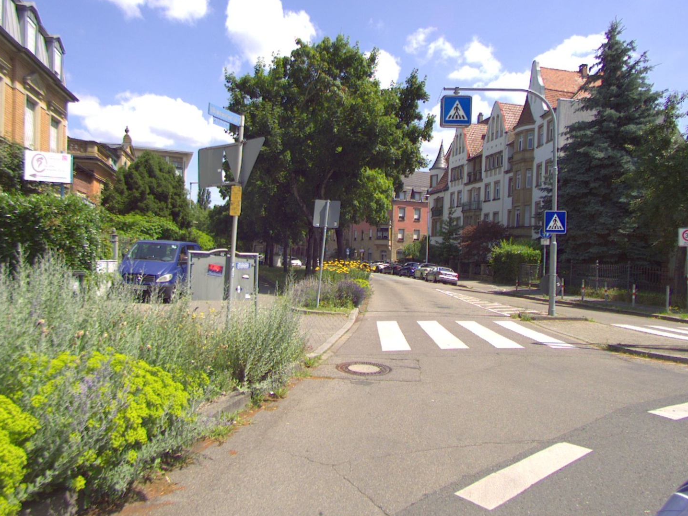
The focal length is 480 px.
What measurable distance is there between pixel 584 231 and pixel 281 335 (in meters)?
23.2

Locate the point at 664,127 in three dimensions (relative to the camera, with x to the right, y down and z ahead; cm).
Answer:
(1295, -509, 2040)

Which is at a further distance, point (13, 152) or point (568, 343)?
point (13, 152)

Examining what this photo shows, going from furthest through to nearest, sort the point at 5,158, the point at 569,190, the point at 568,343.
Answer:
the point at 569,190
the point at 5,158
the point at 568,343

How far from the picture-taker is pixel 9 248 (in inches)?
455

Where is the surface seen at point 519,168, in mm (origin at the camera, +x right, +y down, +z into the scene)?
(16304, -8025, 45870)

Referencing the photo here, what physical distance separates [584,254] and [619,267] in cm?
174

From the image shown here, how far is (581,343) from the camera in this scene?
907 cm

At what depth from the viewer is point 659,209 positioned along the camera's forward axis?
20.9m

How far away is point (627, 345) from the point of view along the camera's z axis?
8.48 meters

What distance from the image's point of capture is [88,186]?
23.7m

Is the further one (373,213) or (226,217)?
(226,217)

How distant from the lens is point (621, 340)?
966 cm

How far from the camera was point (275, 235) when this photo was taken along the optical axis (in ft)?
173

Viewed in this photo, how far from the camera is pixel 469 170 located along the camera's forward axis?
59.0 meters

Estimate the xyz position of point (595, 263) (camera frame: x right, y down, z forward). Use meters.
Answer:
(13.66, 0.32, 27.15)

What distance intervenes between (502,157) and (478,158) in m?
7.04

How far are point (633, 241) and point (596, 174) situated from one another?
3.82m

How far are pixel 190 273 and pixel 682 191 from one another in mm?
20104

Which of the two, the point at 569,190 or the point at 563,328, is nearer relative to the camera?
the point at 563,328

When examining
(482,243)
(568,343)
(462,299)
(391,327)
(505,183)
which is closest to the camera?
(568,343)

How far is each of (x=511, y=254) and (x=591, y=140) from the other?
10353mm

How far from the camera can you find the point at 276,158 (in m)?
21.1
